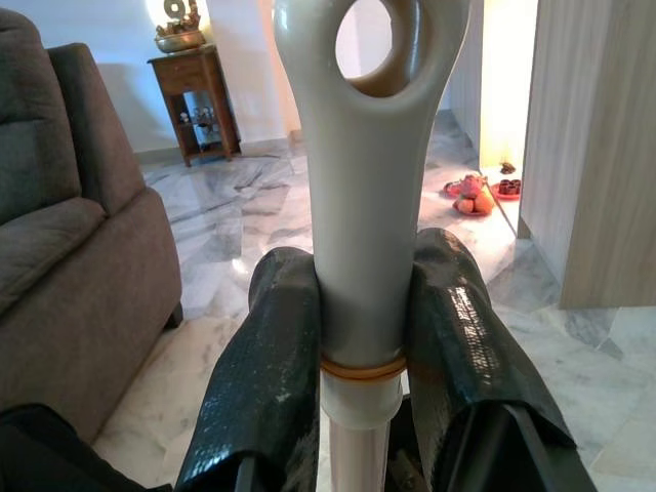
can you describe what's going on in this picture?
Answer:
two dark gripper fingers are holding a pale handle with a hole near its top, right in front of the camera. behind it is a home interior with a brown-grey upholstered seat on the left and a small wooden stand against the wall. on the right there are light wood-look panels, with some reddish and orange round things on the floor near a bright glow.
Which object, the point located at x=359, y=185 or the point at x=567, y=110, has more distance to the camera? Use a full sentence.
Answer:
Between the point located at x=359, y=185 and the point at x=567, y=110, the more distant from the lens is the point at x=567, y=110.
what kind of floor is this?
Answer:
it's a shiny, pale marble-look tile floor with grey veining.
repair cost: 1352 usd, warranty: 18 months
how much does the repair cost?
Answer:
1352 usd
Give the 3D distance separating the point located at x=359, y=185 and the point at x=140, y=449. Use a full sentence.
Answer:
The straight-line distance between the point located at x=359, y=185 and the point at x=140, y=449 is 105 cm.
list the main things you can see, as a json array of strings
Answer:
["pale handle with a hole", "dark gripper fingers", "brown-grey upholstered seat", "small wooden stand", "metallic bowl with a decoration", "reddish and orange round items", "light wood-look panels"]
